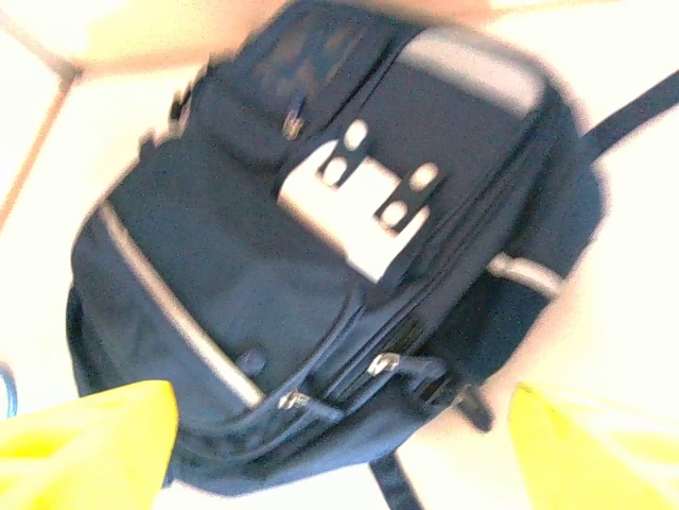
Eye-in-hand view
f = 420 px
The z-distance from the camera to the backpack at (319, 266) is 10.6 inches.
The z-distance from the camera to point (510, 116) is 11.1 inches.
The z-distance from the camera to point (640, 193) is 12.8 inches.
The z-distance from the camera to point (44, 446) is 2.9 inches.
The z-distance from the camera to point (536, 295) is 10.2 inches.
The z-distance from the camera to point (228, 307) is 10.9 inches.
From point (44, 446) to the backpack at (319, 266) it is 7.9 inches.
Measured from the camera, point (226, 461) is 10.8 inches away.
